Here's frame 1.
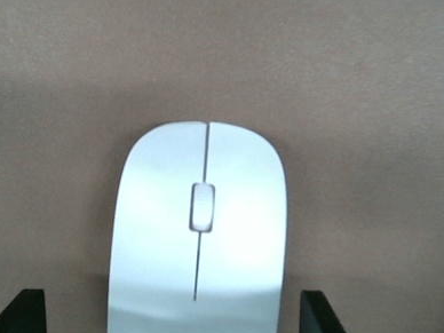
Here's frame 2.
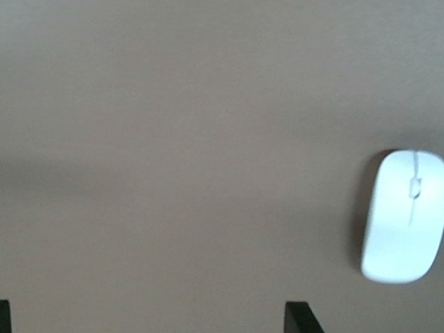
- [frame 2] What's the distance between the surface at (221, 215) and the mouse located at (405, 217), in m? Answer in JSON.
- {"value_m": 0.144}
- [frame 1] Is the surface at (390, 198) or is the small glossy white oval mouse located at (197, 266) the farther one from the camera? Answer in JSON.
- {"value": "surface at (390, 198)"}
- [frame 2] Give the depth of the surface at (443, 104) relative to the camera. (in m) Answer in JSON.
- {"value_m": 0.382}
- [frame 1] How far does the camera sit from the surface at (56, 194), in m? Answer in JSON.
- {"value_m": 0.157}
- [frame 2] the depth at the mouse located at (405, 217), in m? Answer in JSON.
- {"value_m": 0.376}
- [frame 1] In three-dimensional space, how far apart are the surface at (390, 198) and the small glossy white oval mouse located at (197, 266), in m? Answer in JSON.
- {"value_m": 0.075}
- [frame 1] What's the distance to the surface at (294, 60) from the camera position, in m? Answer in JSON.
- {"value_m": 0.154}
